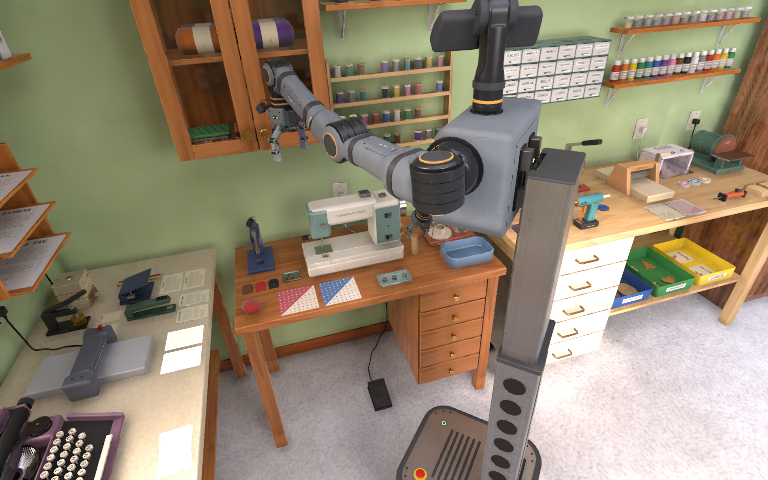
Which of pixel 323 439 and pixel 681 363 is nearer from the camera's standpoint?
pixel 323 439

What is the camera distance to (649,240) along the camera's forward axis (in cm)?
261.7

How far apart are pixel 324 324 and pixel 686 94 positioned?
229.6 cm

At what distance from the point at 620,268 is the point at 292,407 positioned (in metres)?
1.661

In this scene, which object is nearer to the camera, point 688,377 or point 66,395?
point 66,395

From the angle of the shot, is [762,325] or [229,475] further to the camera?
[762,325]

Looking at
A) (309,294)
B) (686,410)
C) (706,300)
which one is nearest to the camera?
(309,294)

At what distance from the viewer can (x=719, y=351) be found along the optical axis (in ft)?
7.429

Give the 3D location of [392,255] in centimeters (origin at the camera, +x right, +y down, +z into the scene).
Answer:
(3.5, 6.4, 175.2)

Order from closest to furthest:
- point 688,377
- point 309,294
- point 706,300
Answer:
point 309,294, point 688,377, point 706,300

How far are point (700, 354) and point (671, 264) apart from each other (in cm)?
49.2

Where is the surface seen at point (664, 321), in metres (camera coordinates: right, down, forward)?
(1.633, 0.475, 2.468)

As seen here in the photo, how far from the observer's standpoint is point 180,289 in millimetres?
1639

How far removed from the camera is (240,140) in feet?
4.656

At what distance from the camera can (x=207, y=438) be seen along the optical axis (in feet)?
5.455

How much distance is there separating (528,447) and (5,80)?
7.312 ft

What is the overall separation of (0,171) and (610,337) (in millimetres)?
2751

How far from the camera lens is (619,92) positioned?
83.44 inches

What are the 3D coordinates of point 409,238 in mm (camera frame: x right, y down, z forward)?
(116, -7, 1921)

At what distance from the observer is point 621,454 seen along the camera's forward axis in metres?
1.814

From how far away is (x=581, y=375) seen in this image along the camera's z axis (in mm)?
2169

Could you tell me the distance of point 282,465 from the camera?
1834 millimetres

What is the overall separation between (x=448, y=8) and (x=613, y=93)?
1.004 metres
